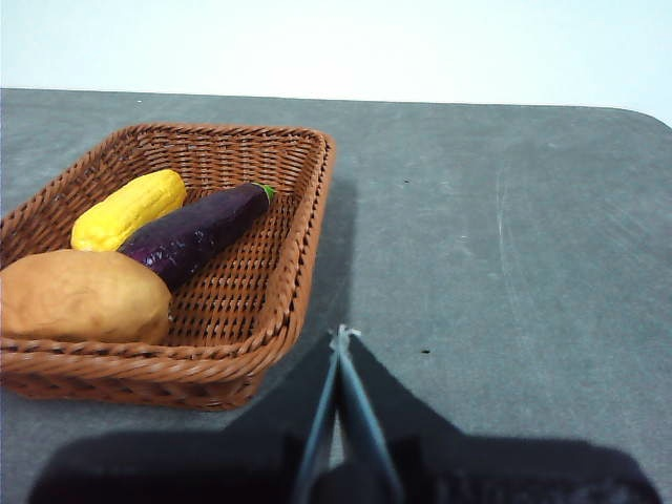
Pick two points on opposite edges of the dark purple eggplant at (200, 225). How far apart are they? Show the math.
True span ≈ 4.0 cm
Endpoints: (184, 206), (220, 250)
Span in pixels = √((220 - 184)² + (250 - 206)²) = 57 px
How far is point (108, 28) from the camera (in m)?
0.674
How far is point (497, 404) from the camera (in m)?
0.261
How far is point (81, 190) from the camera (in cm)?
34.6
